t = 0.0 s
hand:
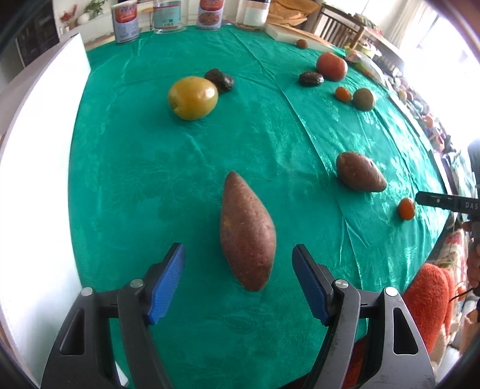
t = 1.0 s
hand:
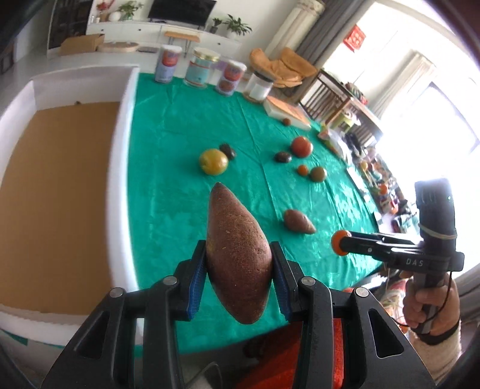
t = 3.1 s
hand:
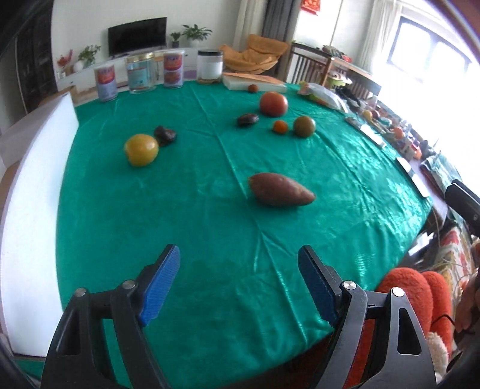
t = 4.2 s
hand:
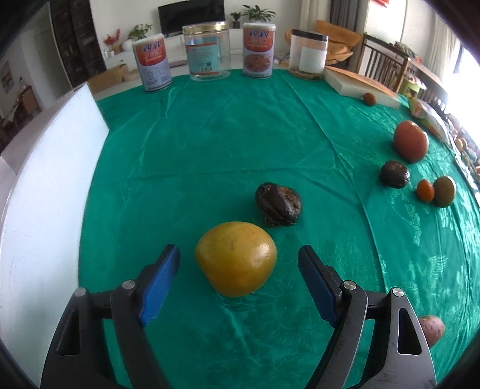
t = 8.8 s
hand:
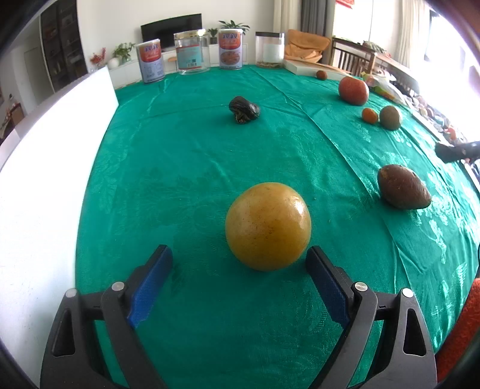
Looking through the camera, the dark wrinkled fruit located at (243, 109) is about 20 centimetres away.
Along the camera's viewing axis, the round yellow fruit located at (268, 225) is 8 centimetres out.
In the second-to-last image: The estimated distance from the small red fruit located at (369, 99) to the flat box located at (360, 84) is 5 centimetres.
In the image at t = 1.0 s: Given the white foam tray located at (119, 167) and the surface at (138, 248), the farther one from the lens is the surface at (138, 248).
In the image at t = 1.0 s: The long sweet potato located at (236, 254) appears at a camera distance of 10 centimetres.
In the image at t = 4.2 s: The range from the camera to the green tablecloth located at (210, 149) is 20 centimetres.
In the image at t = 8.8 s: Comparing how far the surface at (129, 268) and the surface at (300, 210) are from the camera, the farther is the surface at (129, 268).
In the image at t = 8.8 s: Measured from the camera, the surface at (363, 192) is 15 centimetres away.
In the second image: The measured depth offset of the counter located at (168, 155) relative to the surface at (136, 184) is 6 centimetres.
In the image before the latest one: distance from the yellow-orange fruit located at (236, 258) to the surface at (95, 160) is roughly 23 centimetres
